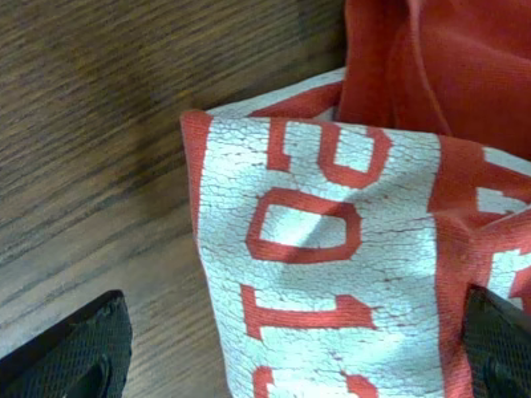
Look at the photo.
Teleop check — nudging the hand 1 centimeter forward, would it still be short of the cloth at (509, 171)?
yes
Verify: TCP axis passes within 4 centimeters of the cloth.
no
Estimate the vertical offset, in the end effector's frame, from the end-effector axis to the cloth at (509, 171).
2.2 centimeters up
